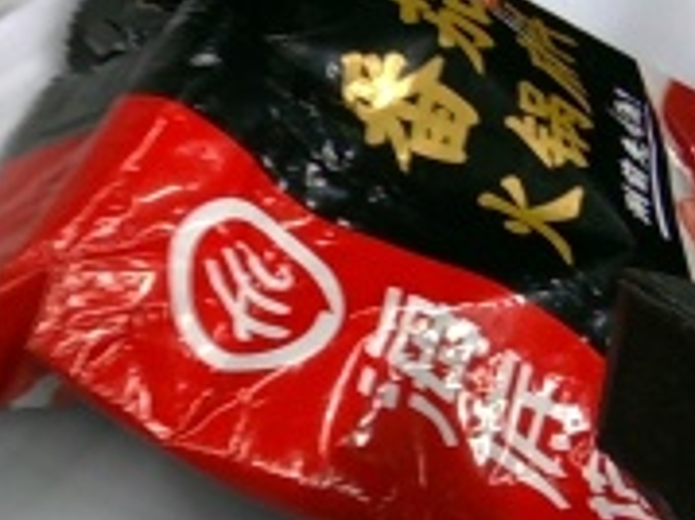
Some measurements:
If you stretched a string from the surface at <246, 374> straight to the pouch at <328, 362>, how long would it be? Answer 'can't see it' if you can't see it. 0.011 meters.
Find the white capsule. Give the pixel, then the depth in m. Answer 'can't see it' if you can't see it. can't see it
What's the distance to the surface at <339, 289> from the camera position? 0.107 meters.
From this vantage point, how far off is the surface at <460, 242>? 0.124 meters.
